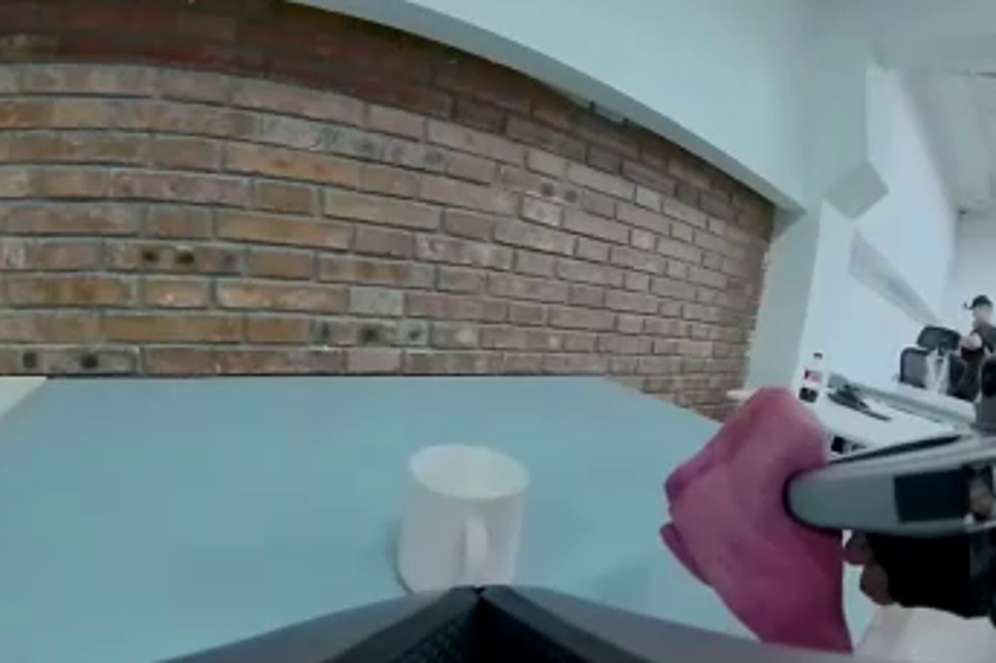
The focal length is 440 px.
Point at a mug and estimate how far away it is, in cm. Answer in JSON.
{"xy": [464, 516], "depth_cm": 26.1}
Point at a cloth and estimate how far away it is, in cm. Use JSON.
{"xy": [760, 522], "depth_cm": 17.5}
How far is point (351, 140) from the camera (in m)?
0.726
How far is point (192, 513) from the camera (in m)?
0.335
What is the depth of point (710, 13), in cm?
87.9
